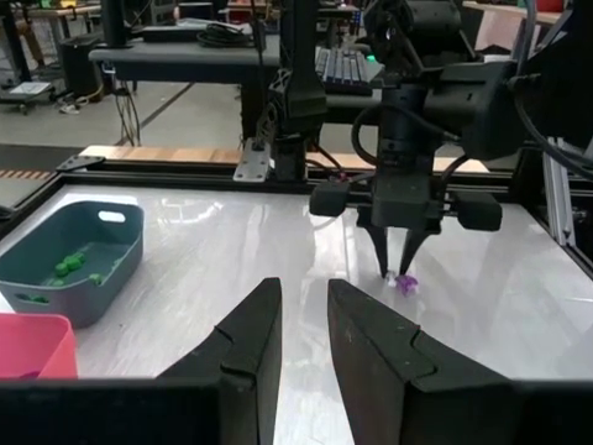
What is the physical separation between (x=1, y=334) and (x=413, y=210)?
350 mm

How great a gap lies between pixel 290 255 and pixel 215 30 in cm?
70.9

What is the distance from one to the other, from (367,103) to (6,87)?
4300 mm

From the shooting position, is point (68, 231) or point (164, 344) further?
point (68, 231)

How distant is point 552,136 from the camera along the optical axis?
573 mm

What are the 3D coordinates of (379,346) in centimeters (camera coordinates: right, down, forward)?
(1.4, 2.1, 7.0)

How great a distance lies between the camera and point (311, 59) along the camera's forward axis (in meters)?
0.541

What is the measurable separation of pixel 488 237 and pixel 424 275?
133mm

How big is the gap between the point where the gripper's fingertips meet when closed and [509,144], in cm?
28.8

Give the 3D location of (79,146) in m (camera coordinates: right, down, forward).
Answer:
(-1.659, -0.582, 2.947)

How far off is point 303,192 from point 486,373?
562mm

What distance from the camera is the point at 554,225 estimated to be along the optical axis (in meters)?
0.552

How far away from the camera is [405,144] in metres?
0.383

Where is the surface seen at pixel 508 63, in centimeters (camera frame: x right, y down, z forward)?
(15.8, -11.9, 31.0)

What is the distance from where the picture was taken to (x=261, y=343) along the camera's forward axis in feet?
0.224

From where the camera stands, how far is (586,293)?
45.2 centimetres

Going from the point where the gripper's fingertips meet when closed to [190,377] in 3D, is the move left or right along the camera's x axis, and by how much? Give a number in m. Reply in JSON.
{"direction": "left", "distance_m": 0.018}

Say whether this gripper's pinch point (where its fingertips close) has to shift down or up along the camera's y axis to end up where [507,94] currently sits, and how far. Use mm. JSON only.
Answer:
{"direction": "up", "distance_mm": 117}

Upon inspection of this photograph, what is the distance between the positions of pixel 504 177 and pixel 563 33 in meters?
0.213

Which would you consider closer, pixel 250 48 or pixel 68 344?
pixel 68 344

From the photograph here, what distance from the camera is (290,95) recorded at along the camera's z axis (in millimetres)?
542

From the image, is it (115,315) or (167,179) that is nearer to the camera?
(115,315)

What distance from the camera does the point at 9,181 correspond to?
244.4 centimetres

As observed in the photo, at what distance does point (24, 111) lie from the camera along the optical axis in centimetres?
360.6

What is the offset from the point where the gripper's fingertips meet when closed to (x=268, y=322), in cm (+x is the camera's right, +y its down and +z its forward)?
(-0.8, -0.1, -3.2)

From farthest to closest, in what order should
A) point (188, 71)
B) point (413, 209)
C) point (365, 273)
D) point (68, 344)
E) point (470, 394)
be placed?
1. point (188, 71)
2. point (365, 273)
3. point (413, 209)
4. point (68, 344)
5. point (470, 394)

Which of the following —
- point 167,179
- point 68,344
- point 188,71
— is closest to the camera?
point 68,344
